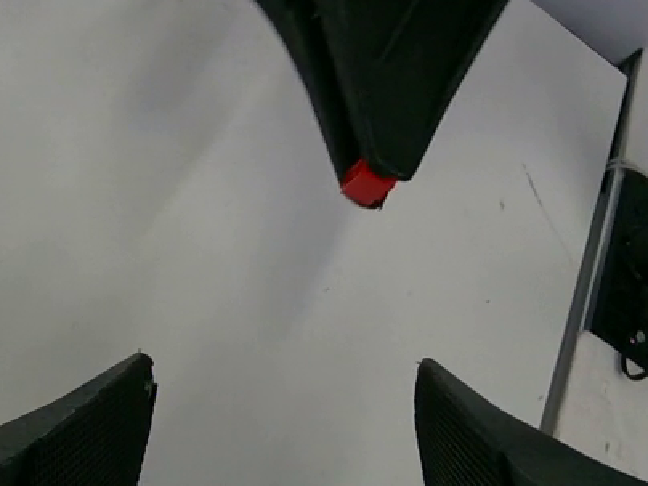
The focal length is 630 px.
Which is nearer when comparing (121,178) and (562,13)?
(121,178)

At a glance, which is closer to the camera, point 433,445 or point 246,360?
point 433,445

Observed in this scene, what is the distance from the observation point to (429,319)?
1.527 ft

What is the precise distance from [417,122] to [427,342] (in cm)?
29.8

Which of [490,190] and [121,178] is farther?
[490,190]

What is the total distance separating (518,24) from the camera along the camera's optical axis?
0.66 meters

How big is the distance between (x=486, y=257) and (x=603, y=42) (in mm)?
384

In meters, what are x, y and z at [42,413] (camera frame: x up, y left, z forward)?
(-0.029, 0.048, 0.103)

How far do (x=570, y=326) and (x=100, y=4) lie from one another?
443 millimetres

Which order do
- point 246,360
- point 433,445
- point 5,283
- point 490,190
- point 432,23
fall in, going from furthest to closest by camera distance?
1. point 490,190
2. point 246,360
3. point 5,283
4. point 432,23
5. point 433,445

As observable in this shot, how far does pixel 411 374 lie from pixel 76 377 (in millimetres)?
223

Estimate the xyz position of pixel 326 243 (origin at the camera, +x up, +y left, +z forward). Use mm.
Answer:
(-1, -2, 455)

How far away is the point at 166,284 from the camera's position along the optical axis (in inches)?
15.43

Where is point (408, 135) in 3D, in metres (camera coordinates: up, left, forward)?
(0.030, -0.024, 0.180)

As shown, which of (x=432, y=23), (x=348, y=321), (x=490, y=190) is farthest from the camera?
(x=490, y=190)

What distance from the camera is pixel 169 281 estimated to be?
1.291 feet

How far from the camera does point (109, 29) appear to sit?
454mm

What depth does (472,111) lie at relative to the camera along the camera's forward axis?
1.897 feet

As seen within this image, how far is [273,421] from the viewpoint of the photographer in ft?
1.26

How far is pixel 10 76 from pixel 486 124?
39.0cm

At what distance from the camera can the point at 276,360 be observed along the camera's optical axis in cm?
40.2

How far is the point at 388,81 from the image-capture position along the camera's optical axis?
182 mm

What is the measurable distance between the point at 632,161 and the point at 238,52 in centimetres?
40.5
